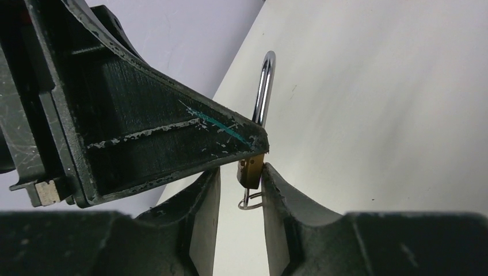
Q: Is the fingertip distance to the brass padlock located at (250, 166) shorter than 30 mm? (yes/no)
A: Yes.
